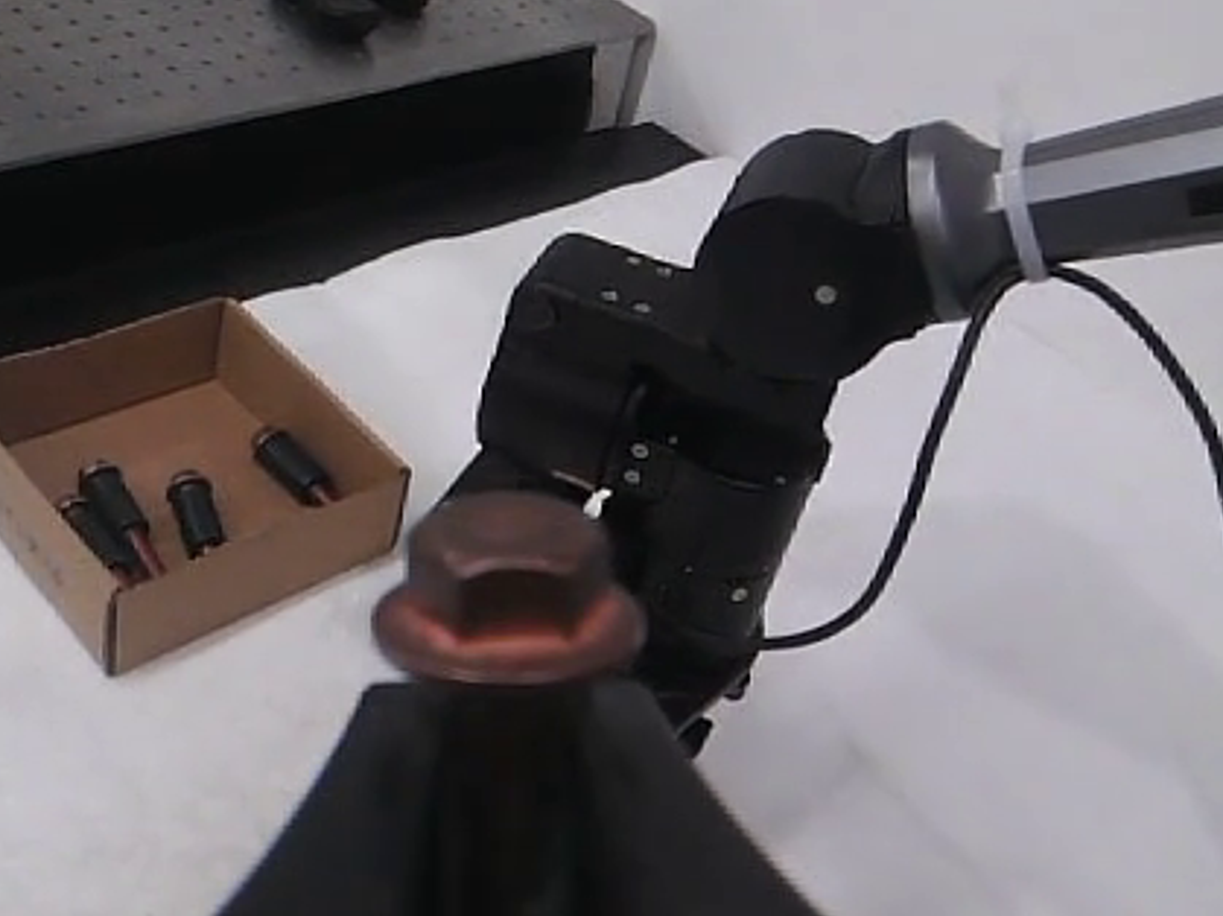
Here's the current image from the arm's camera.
What would you say the width of the box seen at (x=170, y=395) is?
1. 3.5 centimetres
2. 15.8 centimetres
3. 7.5 centimetres
4. 33.5 centimetres
Answer: 2
In terms of distance to the camera, which is greater: the copper bolt seen at (x=512, y=599) or the box seen at (x=170, y=395)?
1. the copper bolt
2. the box
Answer: 2
